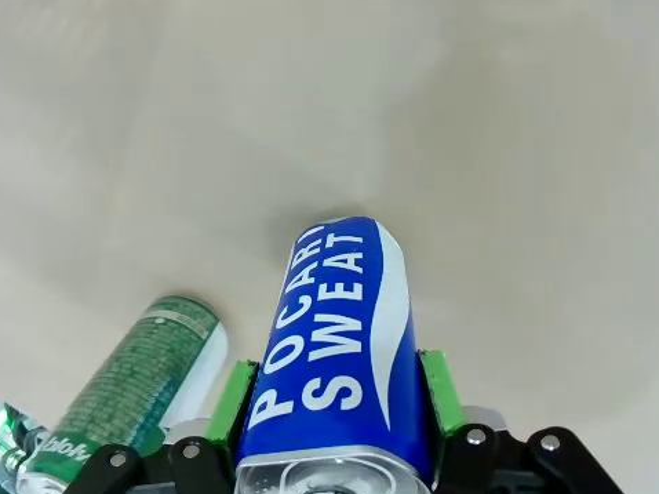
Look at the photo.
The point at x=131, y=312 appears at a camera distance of 25.2 centimeters.
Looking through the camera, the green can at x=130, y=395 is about 19.3 centimeters away.
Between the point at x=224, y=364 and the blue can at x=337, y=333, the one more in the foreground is the blue can at x=337, y=333.
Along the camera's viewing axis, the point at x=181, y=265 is 23.2 centimeters out.
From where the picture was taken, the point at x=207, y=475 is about 9.3 centimeters away.
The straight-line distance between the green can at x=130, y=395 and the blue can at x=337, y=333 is 11.9 centimeters.
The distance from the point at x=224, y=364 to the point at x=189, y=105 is 13.5 centimeters.
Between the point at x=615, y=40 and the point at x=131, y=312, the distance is 26.1 centimeters.
